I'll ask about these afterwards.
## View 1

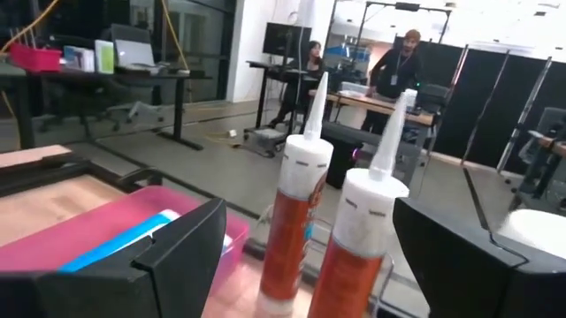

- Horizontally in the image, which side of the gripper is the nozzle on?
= right
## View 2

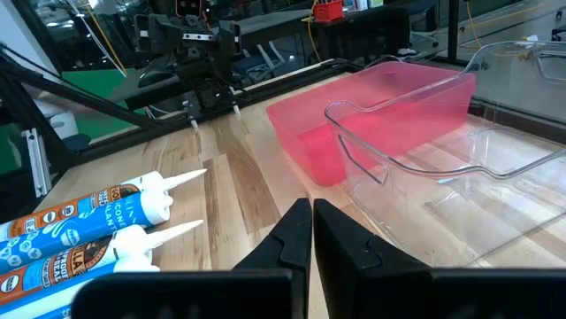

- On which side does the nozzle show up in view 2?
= left
